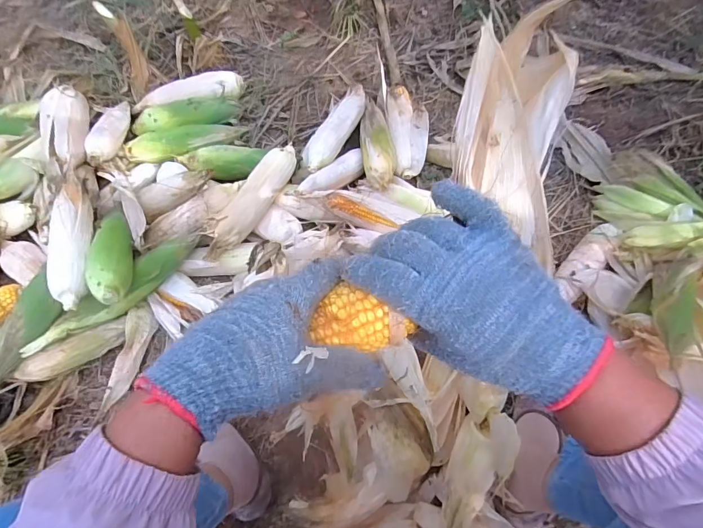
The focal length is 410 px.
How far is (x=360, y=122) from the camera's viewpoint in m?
0.916

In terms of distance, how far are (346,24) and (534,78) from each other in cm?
94.6

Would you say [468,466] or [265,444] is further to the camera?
[265,444]

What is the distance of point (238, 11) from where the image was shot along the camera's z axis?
3.770ft

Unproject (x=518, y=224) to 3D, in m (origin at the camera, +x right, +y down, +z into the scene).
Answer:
(0.121, -0.028, 0.297)

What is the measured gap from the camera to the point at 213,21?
1.124 metres

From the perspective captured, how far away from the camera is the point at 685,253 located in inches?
28.90

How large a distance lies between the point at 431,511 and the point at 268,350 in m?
0.508

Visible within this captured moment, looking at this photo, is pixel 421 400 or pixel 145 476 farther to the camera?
pixel 421 400

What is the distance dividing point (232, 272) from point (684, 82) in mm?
1215

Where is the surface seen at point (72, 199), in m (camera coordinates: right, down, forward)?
(-0.502, -0.116, 0.735)

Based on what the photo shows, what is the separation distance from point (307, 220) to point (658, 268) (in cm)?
66.8

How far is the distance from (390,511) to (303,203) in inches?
21.84

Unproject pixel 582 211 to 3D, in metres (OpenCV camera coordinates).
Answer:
(0.491, -0.111, 0.866)

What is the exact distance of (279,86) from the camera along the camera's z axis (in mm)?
1015

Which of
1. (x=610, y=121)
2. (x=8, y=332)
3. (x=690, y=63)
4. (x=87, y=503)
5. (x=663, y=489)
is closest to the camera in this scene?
(x=87, y=503)

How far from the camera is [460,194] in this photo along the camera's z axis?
0.291m

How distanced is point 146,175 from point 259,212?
1.004 ft

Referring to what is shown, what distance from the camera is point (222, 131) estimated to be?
3.068ft

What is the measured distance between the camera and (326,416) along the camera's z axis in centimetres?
64.4

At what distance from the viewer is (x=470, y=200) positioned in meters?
0.287

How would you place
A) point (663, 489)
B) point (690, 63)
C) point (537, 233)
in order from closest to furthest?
point (663, 489) → point (537, 233) → point (690, 63)

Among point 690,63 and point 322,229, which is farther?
point 690,63
